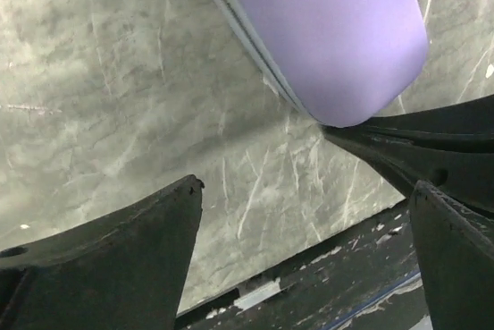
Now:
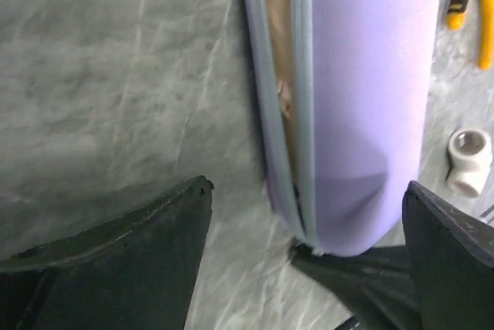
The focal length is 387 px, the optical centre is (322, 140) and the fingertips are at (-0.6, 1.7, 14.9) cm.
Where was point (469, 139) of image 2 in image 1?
out of view
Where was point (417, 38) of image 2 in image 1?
out of view
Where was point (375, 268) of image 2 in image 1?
[382, 137]
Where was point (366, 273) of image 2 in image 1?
[375, 141]
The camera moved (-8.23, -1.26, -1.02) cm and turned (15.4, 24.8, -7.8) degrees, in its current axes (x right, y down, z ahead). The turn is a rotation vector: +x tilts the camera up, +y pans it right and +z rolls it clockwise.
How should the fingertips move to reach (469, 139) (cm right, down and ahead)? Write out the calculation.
In image 1: out of view, so can't triangulate
Estimated depth ~ 37.1 cm
Right of the camera = (x - centre x) * depth / focal length = (469 - 322) * 37.1 / 387 = 14.1 cm
Down from the camera = (y - centre y) * depth / focal length = (139 - 140) * 37.1 / 387 = -0.1 cm
Offset = (right, down, depth) - fingertips = (14.1, -0.1, 37.1) - (-0.6, 1.7, 14.9) = (14.7, -1.8, 22.2) cm
Between the fingers? no
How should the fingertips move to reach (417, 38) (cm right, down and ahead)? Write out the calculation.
In image 1: out of view, so can't triangulate
Estimated depth ~ 14.5 cm
Right of the camera = (x - centre x) * depth / focal length = (417 - 322) * 14.5 / 387 = 3.6 cm
Down from the camera = (y - centre y) * depth / focal length = (38 - 140) * 14.5 / 387 = -3.8 cm
Offset = (right, down, depth) - fingertips = (3.6, -3.8, 14.5) - (-0.6, 1.7, 14.9) = (4.2, -5.5, -0.4) cm
Between the fingers? no
